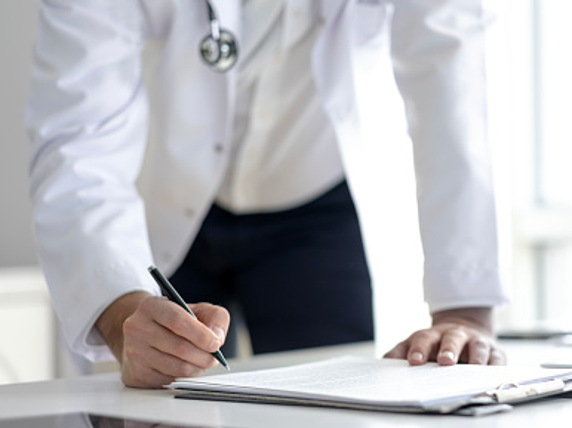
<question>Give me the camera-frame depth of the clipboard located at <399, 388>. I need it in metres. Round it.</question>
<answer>1.17 metres.</answer>
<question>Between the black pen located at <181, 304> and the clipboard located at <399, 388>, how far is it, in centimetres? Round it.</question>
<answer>21 centimetres.</answer>
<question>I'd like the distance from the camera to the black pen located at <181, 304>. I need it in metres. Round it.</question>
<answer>1.26 metres.</answer>
